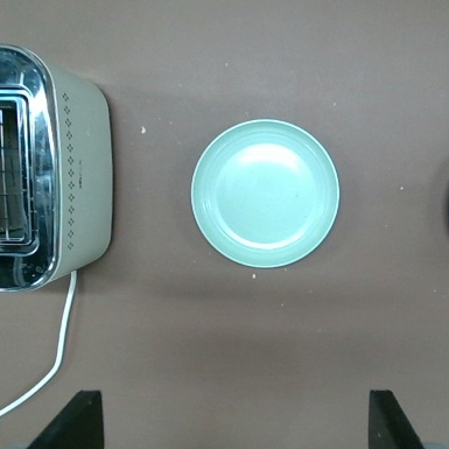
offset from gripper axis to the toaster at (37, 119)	21.6cm to the left, then 14.5cm up
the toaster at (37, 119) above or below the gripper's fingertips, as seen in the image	above
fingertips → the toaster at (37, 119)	39.1cm
